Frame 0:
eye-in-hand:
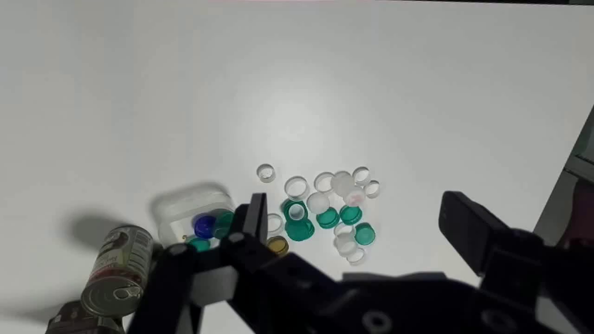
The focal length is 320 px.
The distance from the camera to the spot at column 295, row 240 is 568 mm.
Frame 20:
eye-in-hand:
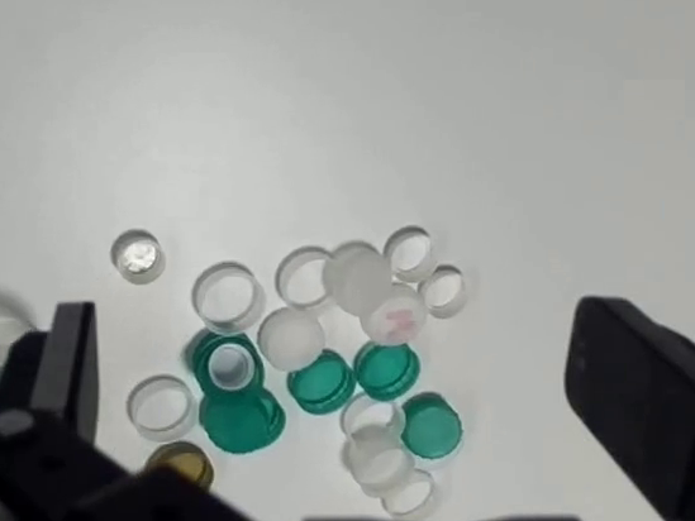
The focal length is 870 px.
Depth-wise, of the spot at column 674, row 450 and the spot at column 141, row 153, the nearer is the spot at column 674, row 450.
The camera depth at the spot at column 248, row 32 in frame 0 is 407 mm.
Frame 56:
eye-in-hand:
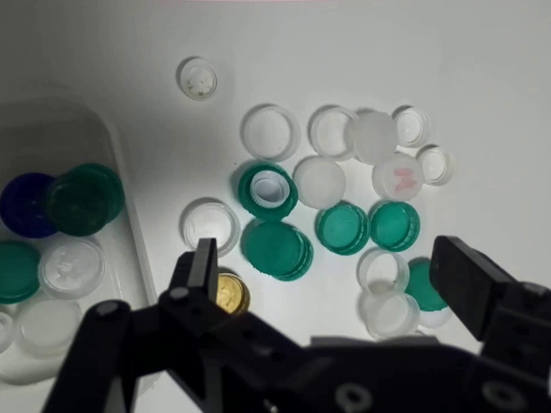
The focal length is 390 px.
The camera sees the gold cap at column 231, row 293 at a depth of 283 mm.
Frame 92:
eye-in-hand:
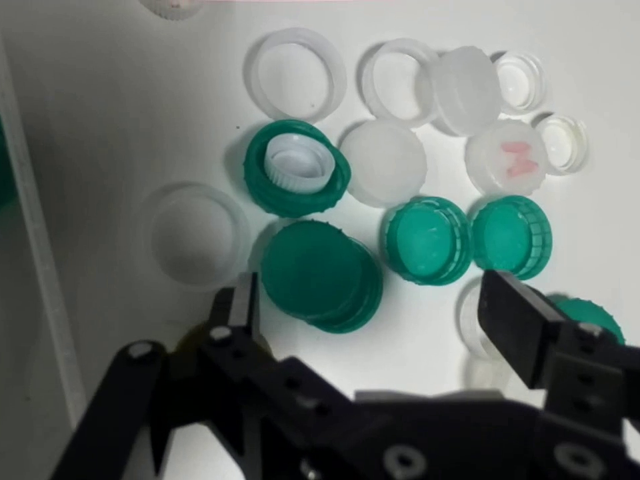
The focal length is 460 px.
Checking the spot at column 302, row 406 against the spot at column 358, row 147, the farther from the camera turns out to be the spot at column 358, row 147.
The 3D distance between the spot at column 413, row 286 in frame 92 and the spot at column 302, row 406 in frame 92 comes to 134 mm.
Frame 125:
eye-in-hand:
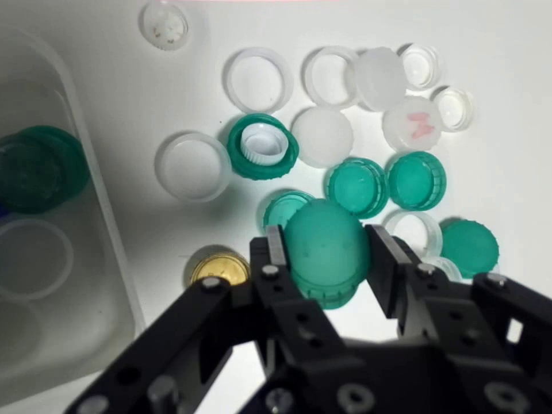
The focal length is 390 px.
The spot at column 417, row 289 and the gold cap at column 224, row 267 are 137 mm apart.
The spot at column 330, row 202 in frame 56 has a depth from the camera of 298 mm.
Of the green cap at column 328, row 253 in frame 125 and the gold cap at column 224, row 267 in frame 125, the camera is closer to the green cap.
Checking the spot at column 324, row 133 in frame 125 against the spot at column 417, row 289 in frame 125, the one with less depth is the spot at column 417, row 289 in frame 125.
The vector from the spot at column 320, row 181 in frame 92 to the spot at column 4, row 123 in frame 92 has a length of 114 mm.
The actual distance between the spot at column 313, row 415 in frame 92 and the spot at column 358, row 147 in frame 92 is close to 140 mm.
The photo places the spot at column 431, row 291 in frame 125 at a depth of 117 mm.
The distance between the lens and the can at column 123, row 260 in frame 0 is 428 mm.
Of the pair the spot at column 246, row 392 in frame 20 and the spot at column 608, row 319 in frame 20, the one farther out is the spot at column 246, row 392 in frame 20.
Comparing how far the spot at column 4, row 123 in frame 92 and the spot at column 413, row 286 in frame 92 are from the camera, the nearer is the spot at column 4, row 123 in frame 92.
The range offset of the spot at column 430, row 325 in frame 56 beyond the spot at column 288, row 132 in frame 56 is 47 mm.
